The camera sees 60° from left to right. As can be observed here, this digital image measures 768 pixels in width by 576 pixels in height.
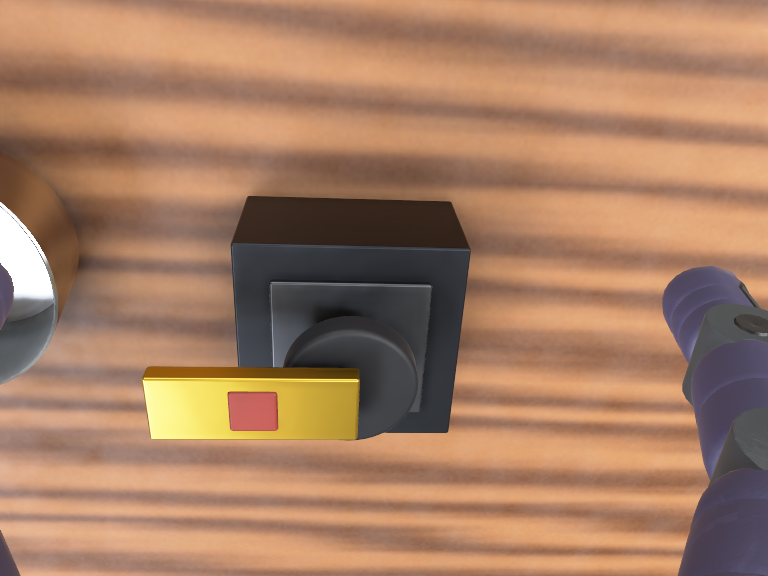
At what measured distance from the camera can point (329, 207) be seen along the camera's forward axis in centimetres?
49.8

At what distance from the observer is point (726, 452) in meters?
0.09

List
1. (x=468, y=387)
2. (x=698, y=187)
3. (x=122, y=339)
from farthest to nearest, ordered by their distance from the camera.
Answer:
(x=468, y=387)
(x=122, y=339)
(x=698, y=187)

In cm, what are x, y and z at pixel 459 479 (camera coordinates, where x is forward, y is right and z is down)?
(66.7, 7.6, 19.2)

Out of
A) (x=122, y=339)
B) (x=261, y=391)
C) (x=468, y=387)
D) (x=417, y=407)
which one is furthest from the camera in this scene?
(x=468, y=387)

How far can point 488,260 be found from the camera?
551 millimetres

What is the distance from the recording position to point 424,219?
0.49 meters

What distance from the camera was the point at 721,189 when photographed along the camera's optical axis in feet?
1.75

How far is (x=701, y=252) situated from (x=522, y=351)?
0.17 m

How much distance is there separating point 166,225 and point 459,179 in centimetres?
23.2

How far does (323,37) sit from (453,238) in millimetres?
166

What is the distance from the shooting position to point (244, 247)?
43.5 centimetres

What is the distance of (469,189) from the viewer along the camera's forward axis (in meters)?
0.52

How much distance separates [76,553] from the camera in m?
0.68

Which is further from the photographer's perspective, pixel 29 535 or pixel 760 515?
pixel 29 535

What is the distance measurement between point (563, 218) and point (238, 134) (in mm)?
263

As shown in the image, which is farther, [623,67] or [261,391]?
[623,67]

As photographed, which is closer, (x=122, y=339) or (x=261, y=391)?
(x=261, y=391)

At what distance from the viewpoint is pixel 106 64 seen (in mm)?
461

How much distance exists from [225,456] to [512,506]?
298 millimetres

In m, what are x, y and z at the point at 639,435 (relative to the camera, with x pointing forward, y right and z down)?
(0.653, 0.251, 0.145)

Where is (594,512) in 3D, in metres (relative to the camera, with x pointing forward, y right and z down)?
(0.701, 0.222, 0.237)

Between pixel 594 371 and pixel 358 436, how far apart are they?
0.27 m
